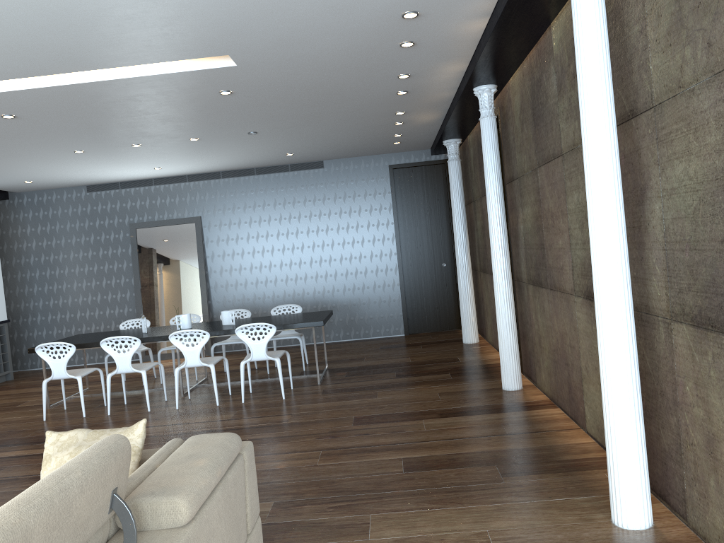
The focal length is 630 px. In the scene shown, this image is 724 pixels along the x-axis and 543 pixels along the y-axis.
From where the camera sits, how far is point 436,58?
5207 millimetres

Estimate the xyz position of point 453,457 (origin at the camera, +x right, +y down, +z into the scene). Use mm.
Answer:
(626, 1274, 4287)

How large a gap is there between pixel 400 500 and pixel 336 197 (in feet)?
23.5

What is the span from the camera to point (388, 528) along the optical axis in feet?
10.8

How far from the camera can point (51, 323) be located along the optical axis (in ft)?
34.7

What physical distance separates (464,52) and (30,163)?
5902mm

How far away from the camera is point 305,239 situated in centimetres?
1035

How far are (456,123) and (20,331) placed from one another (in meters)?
8.04

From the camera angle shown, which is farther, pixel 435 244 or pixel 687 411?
pixel 435 244

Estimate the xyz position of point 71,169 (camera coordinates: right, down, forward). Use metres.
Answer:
(-4.07, -1.43, 8.78)

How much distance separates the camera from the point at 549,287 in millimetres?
5183

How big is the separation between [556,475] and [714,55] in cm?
250

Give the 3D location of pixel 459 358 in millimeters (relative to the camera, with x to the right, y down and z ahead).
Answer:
(1224, 1092, 7838)

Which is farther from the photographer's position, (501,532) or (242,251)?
(242,251)

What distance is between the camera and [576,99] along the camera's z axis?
4.02 m

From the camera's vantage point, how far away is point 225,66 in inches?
192

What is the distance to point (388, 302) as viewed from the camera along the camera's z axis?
1034 cm

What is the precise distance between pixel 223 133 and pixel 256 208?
3.06m

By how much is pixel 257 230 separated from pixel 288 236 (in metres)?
0.51

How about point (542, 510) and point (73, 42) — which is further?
point (73, 42)

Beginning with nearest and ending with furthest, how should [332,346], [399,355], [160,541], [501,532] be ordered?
[160,541], [501,532], [399,355], [332,346]

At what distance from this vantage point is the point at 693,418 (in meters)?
2.84

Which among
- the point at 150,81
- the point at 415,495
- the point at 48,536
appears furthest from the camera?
the point at 150,81
